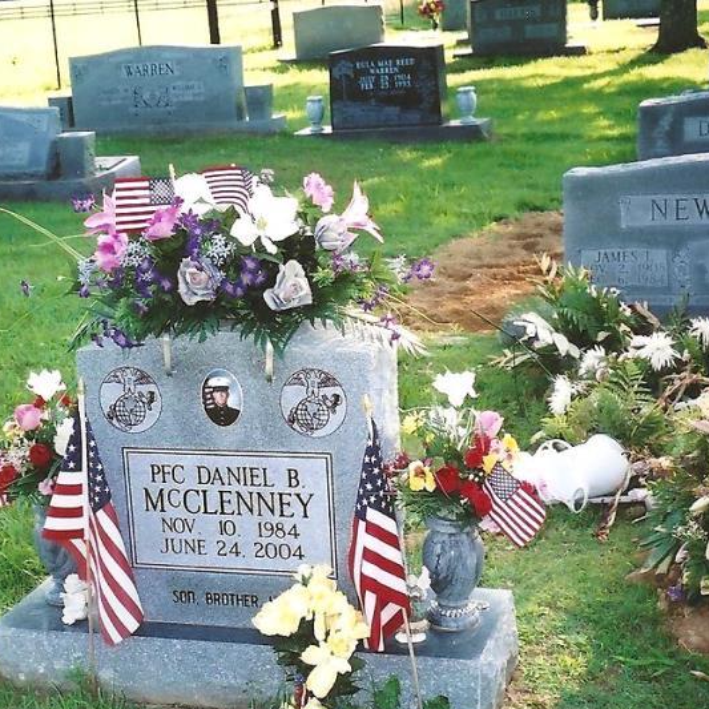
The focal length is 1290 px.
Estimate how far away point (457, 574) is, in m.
4.27
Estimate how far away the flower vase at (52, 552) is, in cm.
474.6
